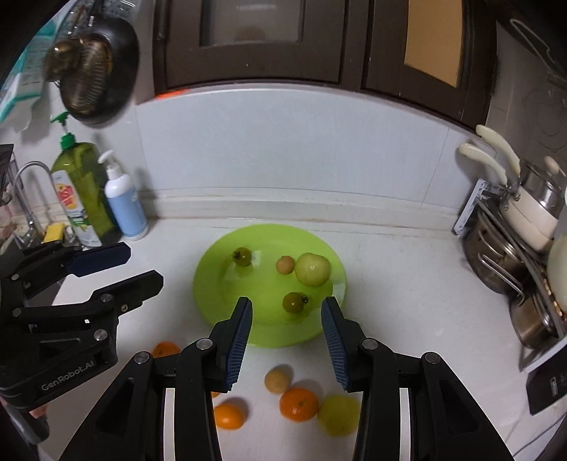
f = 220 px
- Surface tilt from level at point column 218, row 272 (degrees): 23
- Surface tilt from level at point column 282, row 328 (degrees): 20
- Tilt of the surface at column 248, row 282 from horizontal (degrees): 1
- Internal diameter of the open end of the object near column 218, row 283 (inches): 7.9
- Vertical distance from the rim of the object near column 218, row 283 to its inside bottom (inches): 0.6
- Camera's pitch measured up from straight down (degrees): 50
